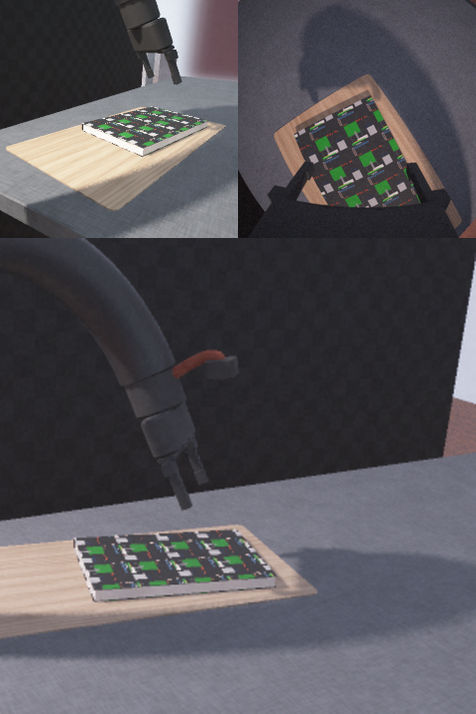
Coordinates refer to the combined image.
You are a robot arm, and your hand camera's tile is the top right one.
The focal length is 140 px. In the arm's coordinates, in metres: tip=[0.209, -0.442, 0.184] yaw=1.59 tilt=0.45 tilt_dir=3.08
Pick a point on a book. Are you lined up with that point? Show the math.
Book: pixel (357, 158)
Going straight down, the gripper lands at: (360, 160)
Gap right in the image ≈ -0.006 m
Gap up in the image ≈ 0.003 m
Image right, in the arm's axes = (cos(yaw), sin(yaw)) = (cos(1.59), sin(1.59)) = (-0.019, 1.000)
Image up, in the arm's axes = (-sin(yaw), cos(yaw)) = (-1.000, -0.019)
Move = gap right × image right + gap up × image up = -0.006 × (-0.019, 1.000) + 0.003 × (-1.000, -0.019) = (-0.003, -0.006) m
Goal = tip + move = (0.209, -0.442) + (-0.003, -0.006) = (0.206, -0.448) m
Length of the move = √((-0.003)² + (-0.006)²) = 0.007 m
Lined up (within 0.02 m)? 0.007 < 0.02, so yes
